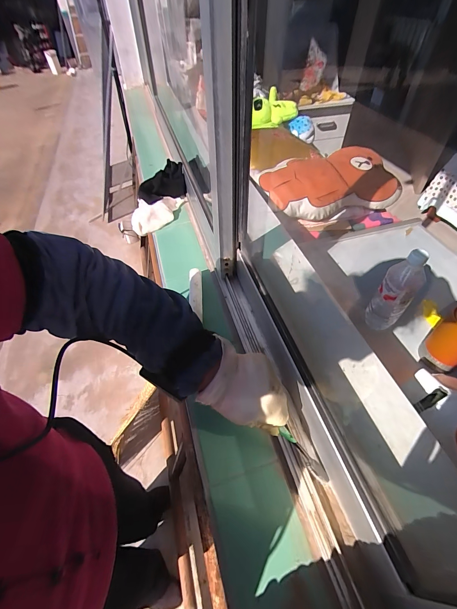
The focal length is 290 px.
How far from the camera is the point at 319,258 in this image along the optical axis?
2.858 ft

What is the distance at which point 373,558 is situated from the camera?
28.2 centimetres

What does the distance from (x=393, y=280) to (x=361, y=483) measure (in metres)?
0.420

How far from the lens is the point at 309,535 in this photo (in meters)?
0.332

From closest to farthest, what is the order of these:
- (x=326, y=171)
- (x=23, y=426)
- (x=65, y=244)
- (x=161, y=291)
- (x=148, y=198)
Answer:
(x=23, y=426), (x=65, y=244), (x=161, y=291), (x=148, y=198), (x=326, y=171)

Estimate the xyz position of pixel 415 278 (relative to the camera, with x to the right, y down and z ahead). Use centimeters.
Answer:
(36.1, -4.9, 55.2)

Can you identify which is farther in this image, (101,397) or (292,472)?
(101,397)

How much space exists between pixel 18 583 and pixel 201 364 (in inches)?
8.51

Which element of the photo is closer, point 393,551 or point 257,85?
point 393,551

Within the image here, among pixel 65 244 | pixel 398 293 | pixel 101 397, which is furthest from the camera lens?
pixel 101 397

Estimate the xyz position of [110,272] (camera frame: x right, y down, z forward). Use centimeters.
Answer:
(-13.7, -3.7, 33.3)

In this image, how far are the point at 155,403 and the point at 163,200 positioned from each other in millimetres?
929

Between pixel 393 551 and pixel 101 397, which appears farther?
pixel 101 397

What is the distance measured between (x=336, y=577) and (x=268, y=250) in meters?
0.547

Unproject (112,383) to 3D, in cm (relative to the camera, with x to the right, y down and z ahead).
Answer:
(-57.4, 39.4, 141.9)

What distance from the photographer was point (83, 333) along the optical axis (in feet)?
1.106

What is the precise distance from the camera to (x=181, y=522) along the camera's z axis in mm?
1015

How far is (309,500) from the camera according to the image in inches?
13.63

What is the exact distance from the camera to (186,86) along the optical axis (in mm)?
1311

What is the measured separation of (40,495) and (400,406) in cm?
44.4

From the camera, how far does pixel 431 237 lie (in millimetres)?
923

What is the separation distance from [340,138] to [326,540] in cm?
233.0

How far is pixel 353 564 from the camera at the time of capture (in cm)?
30.4
